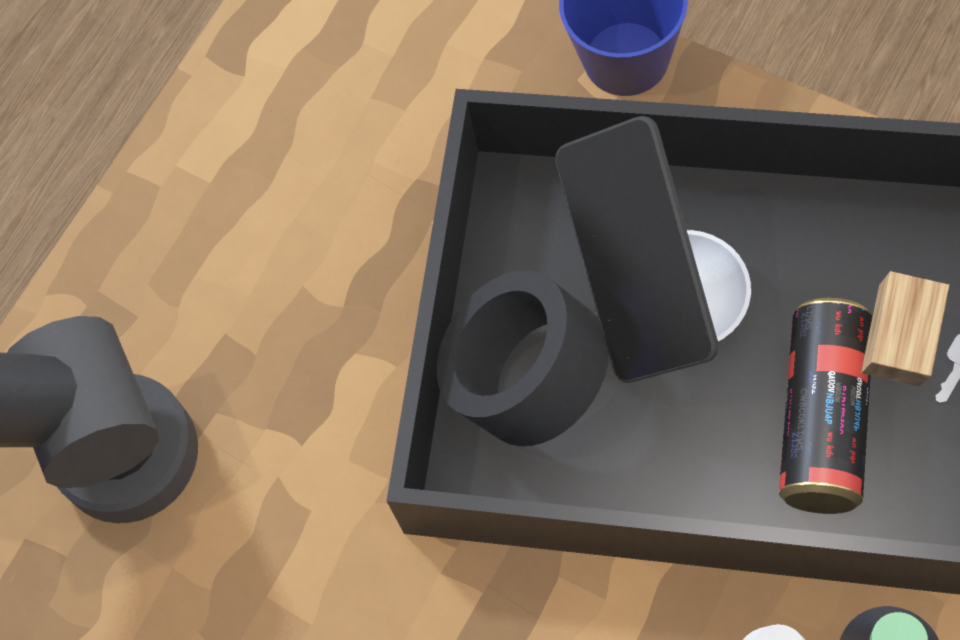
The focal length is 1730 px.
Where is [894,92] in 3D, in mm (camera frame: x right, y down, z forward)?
(544, -298, 2270)

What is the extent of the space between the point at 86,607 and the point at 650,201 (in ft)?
1.522

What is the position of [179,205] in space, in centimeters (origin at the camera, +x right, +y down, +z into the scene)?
(-22.2, -8.4, 127.6)

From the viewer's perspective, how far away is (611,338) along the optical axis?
3.690 ft

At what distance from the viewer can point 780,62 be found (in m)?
2.306

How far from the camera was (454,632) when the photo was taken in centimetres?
112.9

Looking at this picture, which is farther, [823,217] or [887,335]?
[823,217]

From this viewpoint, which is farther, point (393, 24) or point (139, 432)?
point (393, 24)

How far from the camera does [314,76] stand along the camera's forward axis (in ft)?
4.289

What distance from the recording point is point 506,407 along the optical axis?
1.097m

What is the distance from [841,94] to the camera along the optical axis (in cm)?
227.7

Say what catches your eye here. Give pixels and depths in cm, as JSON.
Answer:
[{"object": "can", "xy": [826, 407], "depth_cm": 110.3}, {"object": "block", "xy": [905, 329], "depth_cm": 108.5}]

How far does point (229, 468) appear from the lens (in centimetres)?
119.1

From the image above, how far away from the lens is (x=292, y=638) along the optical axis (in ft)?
3.738

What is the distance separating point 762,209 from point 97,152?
1362mm

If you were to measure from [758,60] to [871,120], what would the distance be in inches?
46.34

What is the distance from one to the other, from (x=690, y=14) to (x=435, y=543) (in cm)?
135.9

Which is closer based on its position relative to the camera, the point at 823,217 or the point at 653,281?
the point at 653,281
